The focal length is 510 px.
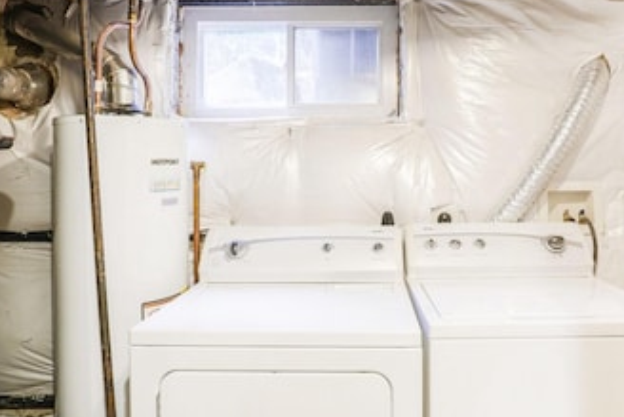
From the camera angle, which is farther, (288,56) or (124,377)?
(288,56)

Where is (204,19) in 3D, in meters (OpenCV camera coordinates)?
(-0.52, -0.93, 2.45)

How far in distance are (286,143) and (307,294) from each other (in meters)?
0.80

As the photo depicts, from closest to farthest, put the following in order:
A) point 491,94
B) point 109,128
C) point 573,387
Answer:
point 573,387, point 109,128, point 491,94

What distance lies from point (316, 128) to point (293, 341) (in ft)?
3.83

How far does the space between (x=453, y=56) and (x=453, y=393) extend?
1.48 meters

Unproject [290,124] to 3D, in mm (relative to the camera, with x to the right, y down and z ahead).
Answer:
(-91, -389, 2303)

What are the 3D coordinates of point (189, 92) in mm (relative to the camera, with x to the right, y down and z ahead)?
(-583, -568, 2457)

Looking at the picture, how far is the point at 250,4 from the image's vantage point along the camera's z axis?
95.3 inches

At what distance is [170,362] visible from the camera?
4.71 feet

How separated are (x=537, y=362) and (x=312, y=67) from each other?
66.2 inches

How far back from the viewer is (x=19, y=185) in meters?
2.31

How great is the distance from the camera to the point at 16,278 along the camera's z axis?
2349 millimetres

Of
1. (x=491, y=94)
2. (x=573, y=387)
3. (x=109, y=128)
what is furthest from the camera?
(x=491, y=94)

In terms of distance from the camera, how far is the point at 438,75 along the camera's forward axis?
223cm

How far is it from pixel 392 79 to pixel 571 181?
3.13 feet

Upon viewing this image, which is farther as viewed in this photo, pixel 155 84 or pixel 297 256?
pixel 155 84

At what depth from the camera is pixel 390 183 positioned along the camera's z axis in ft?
7.48

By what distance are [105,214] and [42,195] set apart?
0.63 m

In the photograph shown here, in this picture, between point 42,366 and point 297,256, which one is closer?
point 297,256

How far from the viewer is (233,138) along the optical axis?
7.67 feet

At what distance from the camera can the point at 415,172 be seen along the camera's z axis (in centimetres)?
227

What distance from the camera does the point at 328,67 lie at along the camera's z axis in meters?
2.45
